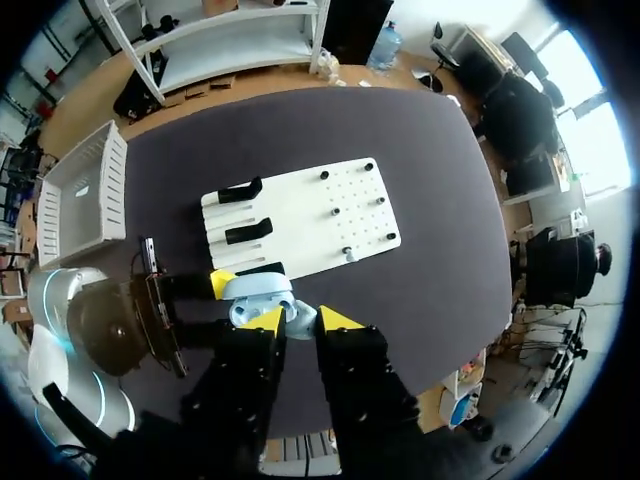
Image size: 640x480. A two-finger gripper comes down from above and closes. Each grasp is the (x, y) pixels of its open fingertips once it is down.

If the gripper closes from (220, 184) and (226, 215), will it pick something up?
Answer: Yes

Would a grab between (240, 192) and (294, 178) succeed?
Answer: No

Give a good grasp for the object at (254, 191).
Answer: [[239, 182], [244, 207]]

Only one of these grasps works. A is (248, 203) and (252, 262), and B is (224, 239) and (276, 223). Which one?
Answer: B

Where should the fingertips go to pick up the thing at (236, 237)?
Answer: [[221, 236], [279, 227]]

